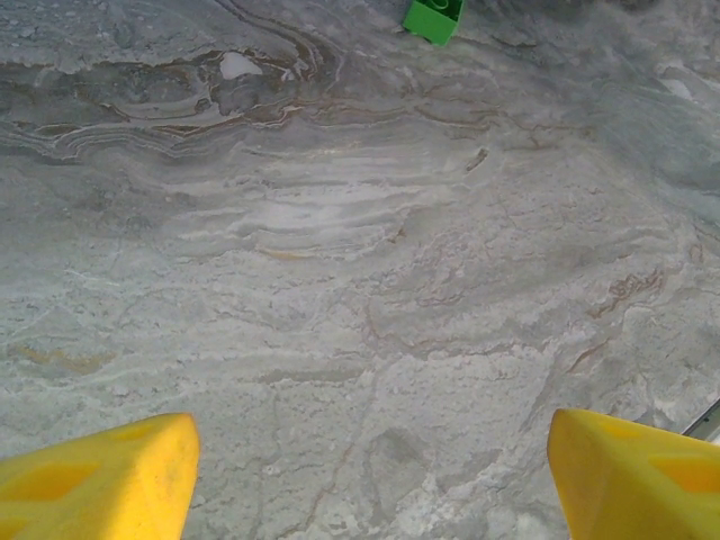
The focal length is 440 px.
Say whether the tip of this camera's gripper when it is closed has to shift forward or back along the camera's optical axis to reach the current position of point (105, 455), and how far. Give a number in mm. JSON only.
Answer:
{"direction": "back", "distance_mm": 22}

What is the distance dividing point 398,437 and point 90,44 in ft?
0.79

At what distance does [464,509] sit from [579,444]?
0.14m

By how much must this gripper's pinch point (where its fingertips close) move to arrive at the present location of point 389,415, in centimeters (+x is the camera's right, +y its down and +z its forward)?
(1.0, 3.1, 10.9)

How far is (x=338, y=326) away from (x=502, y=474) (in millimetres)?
105

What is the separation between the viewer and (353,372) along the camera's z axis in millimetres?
203

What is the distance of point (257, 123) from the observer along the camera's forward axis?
0.23 meters

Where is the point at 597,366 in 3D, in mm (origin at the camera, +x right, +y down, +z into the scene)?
(131, 54, 248)

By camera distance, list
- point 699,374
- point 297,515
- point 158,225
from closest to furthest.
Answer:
1. point 297,515
2. point 158,225
3. point 699,374

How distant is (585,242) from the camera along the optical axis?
27.7 cm

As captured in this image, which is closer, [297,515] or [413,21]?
[297,515]

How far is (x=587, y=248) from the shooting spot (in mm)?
276

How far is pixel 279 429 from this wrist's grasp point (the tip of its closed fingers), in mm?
104

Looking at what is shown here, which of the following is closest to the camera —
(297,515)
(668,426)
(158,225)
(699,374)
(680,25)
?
(297,515)

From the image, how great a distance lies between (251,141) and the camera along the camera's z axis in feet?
0.74

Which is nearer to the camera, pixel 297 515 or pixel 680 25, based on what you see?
pixel 297 515

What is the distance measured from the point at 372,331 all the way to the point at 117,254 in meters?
0.12

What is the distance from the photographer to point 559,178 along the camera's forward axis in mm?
290

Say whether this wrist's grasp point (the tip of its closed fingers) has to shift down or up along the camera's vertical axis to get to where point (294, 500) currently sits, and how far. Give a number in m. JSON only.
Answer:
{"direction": "down", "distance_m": 0.058}

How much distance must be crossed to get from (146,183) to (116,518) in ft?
0.56

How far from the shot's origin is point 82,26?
219 millimetres

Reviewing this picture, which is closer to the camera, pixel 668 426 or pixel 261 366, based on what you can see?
pixel 261 366

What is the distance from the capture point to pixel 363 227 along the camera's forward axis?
23.0cm

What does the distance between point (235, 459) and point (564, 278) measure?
0.20 m

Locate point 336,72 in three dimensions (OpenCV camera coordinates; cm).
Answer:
(-1.7, -11.7, 26.0)

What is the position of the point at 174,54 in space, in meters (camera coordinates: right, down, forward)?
(-0.100, -0.114, 0.230)

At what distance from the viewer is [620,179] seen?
0.31 meters
